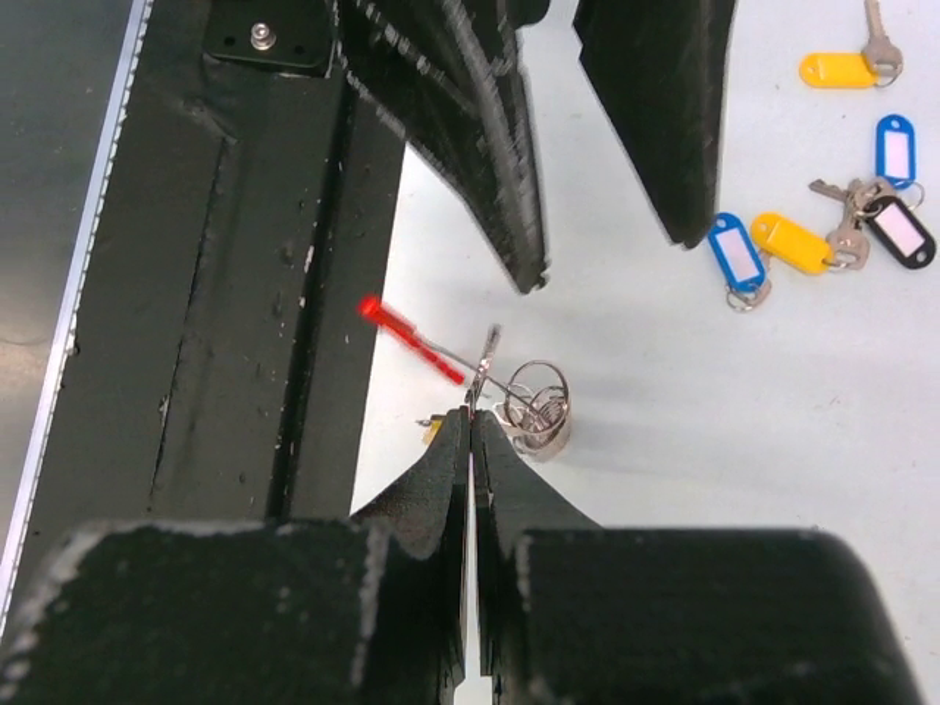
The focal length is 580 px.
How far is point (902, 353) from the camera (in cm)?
32.2
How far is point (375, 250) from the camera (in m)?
0.327
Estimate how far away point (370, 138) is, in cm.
33.5
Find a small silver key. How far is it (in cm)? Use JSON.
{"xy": [886, 59], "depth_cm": 34.3}
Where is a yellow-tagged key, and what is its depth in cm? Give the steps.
Location: (779, 235)
Opposite edges: (754, 223), (830, 264)
Size in pixels = √((830 − 754)² + (264 − 223)²) = 86 px
True size ≈ 4.8 cm
Distance = focal length × true size ÷ size in pixels = 580 × 4.8 ÷ 86 = 32.4 cm
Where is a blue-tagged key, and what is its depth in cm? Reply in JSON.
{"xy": [896, 147], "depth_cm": 33.5}
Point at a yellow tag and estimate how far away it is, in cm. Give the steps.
Location: (820, 69)
Opposite edges: (799, 70), (870, 70)
Size in pixels = 870 − 799 = 71 px
True size ≈ 4.2 cm
Distance = focal length × true size ÷ size in pixels = 580 × 4.2 ÷ 71 = 34.3 cm
